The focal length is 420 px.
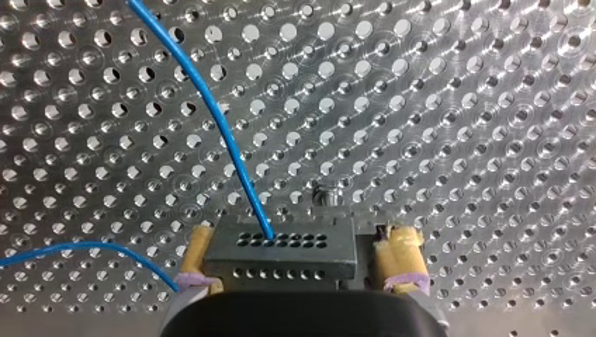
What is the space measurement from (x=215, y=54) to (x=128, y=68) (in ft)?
0.165

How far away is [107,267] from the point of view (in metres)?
0.300

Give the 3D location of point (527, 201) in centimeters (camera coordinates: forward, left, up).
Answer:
(26.8, -14.3, -1.3)

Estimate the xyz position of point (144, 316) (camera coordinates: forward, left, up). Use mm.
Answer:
(320, 117, -103)

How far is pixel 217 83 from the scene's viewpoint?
9.43 inches

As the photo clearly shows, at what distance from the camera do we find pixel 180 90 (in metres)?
0.242

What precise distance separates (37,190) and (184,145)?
104 millimetres

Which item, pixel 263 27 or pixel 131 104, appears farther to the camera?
pixel 131 104

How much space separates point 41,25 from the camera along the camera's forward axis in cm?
22.8

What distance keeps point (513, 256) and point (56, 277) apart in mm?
319

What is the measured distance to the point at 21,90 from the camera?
9.63 inches

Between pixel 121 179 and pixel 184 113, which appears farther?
pixel 121 179

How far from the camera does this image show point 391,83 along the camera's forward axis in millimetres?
237

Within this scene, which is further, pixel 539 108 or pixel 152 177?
pixel 152 177

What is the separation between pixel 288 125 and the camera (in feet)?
0.818

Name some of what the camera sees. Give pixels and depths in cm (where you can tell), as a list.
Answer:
- perforated metal table [456, 106]: 24.2 cm
- thin blue cable [218, 118]
- dark grey rectangular connector block [281, 253]

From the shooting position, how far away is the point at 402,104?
0.242 meters

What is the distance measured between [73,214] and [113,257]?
4.0 centimetres
